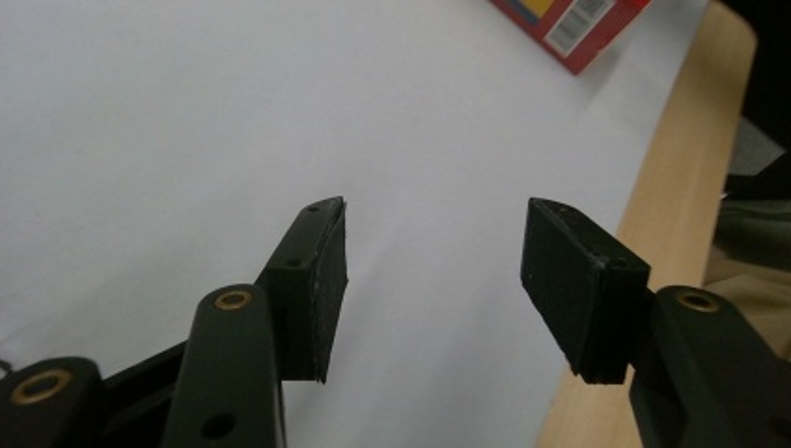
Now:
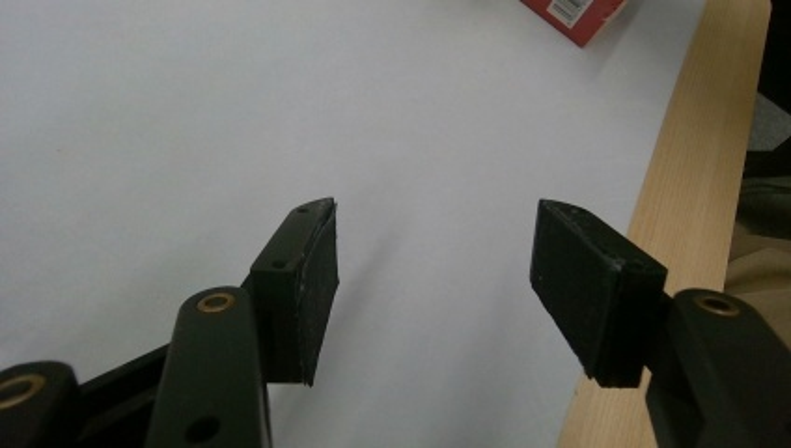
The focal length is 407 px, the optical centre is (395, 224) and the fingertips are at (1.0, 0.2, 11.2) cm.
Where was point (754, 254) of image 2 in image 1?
[730, 280]
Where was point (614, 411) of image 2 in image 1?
[587, 421]
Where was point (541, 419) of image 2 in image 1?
[520, 426]
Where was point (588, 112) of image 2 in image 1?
[578, 139]
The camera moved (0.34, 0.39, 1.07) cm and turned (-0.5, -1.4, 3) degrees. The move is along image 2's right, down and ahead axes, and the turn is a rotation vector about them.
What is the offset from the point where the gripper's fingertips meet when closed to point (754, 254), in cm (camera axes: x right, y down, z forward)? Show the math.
Same point in image 1: (730, 280)
Lens distortion: small
Corrected for the turn = (730, 280) rotated by (0.5, 1.4, -3) degrees = (749, 259)
Parallax in x = 749 - 754 = -5 px, too small to triangulate
Depth by eye ~ 24.8 cm
Right of the camera ~ 22.2 cm
Down from the camera ~ 1.9 cm
From the fingertips = (right, down, depth) - fingertips = (22.2, 1.9, 24.8) - (1.0, 0.2, 11.2) = (21.2, 1.7, 13.6) cm
Would the fingertips close on that exact spot? no
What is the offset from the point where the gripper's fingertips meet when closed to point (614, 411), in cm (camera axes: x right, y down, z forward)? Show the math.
Same point in image 1: (587, 421)
Lens distortion: small
Corrected for the turn = (587, 421) rotated by (0.5, 1.4, -3) degrees = (609, 408)
Parallax in x = 609 - 614 = -5 px, too small to triangulate
Depth by eye ~ 18.1 cm
Right of the camera ~ 9.9 cm
Down from the camera ~ 8.4 cm
From the fingertips = (right, down, depth) - fingertips = (9.9, 8.4, 18.1) - (1.0, 0.2, 11.2) = (8.9, 8.2, 6.9) cm
Would the fingertips close on that exact spot? no
